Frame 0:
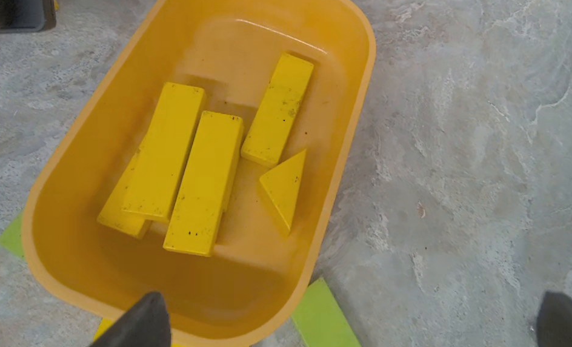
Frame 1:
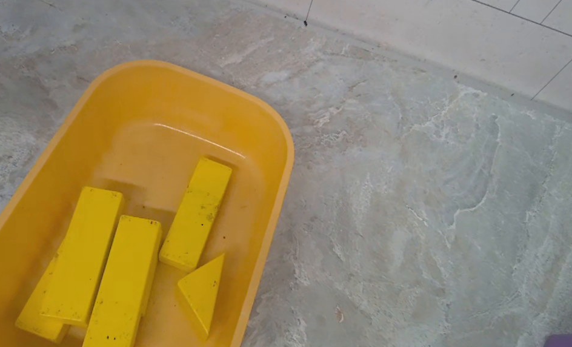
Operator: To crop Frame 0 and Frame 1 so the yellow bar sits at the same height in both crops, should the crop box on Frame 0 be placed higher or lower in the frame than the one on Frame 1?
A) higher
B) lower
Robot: A) higher
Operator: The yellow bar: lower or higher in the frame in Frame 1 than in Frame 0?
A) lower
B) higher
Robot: A) lower
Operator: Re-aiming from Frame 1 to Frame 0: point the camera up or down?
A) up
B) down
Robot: B) down
